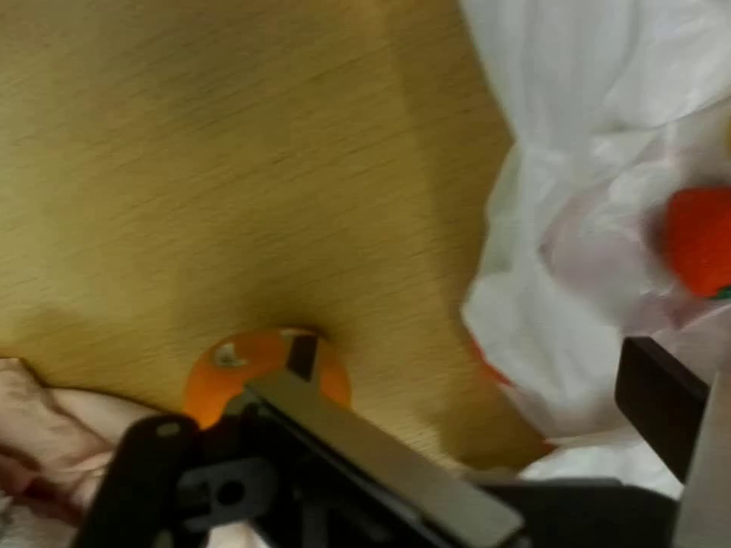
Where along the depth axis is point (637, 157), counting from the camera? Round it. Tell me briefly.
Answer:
Measured from the camera, point (637, 157) is 24 centimeters away.
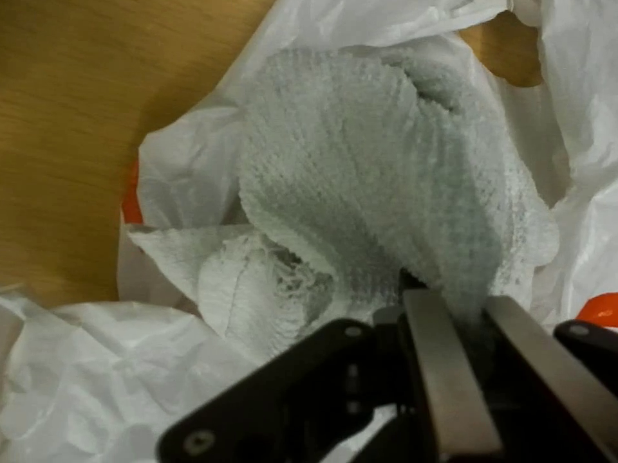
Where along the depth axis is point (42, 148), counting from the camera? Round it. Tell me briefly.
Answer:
Measured from the camera, point (42, 148) is 24 centimeters away.
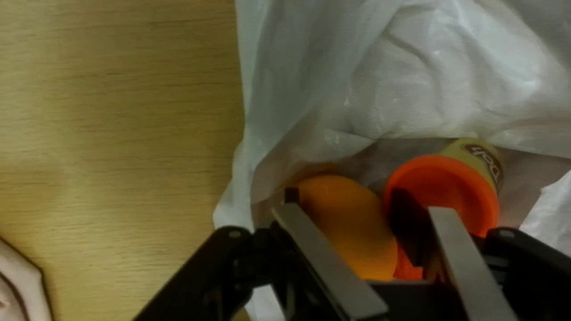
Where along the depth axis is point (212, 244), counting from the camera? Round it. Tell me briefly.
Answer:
Measured from the camera, point (212, 244) is 11 centimeters away.
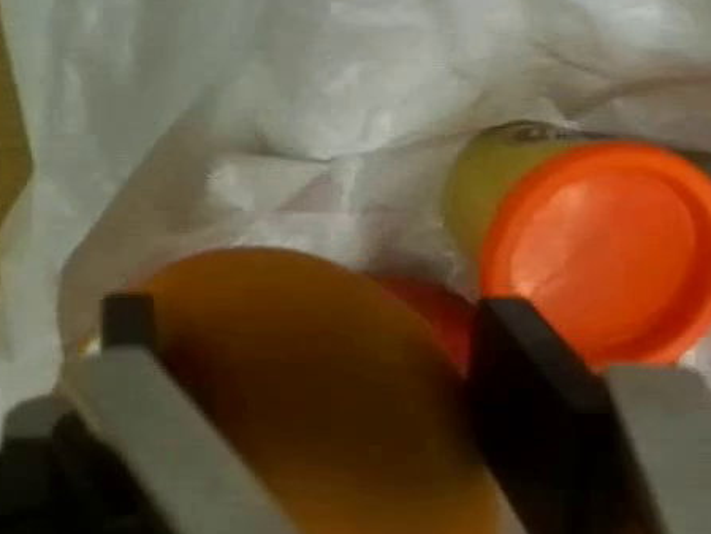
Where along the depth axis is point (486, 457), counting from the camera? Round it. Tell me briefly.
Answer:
Measured from the camera, point (486, 457) is 17 centimeters away.
